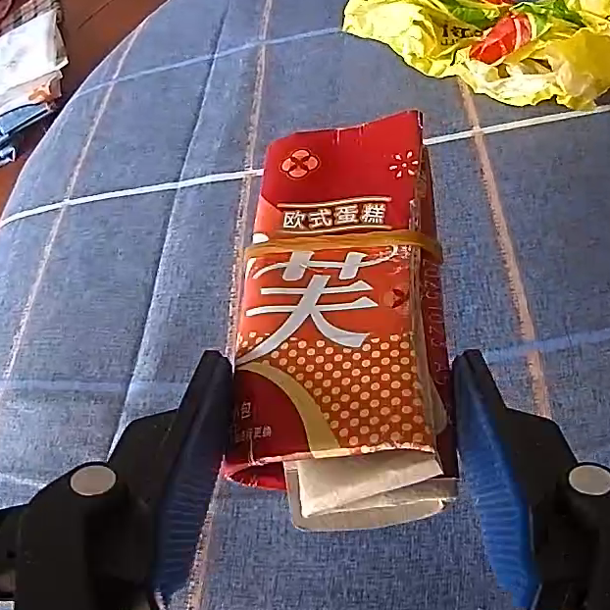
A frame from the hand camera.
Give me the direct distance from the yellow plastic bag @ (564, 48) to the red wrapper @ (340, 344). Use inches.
5.2 inches.
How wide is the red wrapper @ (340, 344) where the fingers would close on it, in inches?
1.7 inches.
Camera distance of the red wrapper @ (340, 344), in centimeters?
11.5 centimeters.
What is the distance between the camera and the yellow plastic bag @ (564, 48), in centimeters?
18.8 centimeters.
